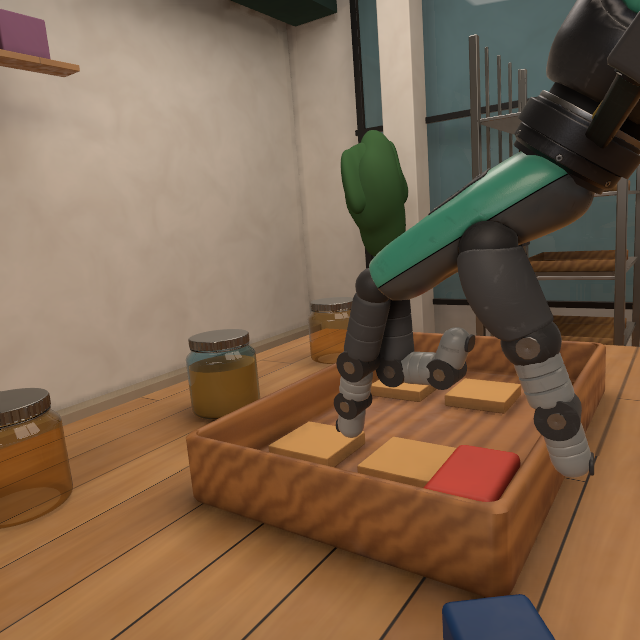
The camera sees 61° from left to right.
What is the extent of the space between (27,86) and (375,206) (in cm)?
204.8

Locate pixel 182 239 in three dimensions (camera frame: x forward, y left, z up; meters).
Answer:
(3.794, 0.966, 0.566)

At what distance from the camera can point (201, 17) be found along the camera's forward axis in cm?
385.6

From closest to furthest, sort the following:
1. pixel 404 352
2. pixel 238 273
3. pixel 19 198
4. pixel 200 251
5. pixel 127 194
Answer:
pixel 404 352
pixel 19 198
pixel 127 194
pixel 200 251
pixel 238 273

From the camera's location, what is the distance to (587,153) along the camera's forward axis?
25.9cm

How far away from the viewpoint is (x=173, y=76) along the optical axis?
12.051 ft

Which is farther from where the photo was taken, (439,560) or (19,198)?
(19,198)

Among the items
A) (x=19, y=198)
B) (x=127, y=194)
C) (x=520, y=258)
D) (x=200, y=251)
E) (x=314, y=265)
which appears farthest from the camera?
(x=314, y=265)

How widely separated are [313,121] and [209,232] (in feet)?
4.832

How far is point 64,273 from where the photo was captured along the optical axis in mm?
3093

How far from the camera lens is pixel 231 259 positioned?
4204 millimetres

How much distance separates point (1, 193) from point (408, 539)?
9.925ft

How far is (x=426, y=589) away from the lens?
0.445m

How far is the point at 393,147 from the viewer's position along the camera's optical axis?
3486mm

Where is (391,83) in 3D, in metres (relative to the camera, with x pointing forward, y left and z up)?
(3.846, -0.509, 1.685)

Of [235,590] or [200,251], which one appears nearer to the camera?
[235,590]

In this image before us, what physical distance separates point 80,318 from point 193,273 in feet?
3.034

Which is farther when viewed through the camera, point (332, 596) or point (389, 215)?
point (389, 215)

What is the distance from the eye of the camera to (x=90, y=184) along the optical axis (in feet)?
10.509

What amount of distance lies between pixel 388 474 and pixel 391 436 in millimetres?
140

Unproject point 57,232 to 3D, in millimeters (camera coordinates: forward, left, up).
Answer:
(3049, 1483, 494)

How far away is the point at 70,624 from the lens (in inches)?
17.20

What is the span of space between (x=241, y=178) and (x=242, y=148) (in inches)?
9.27
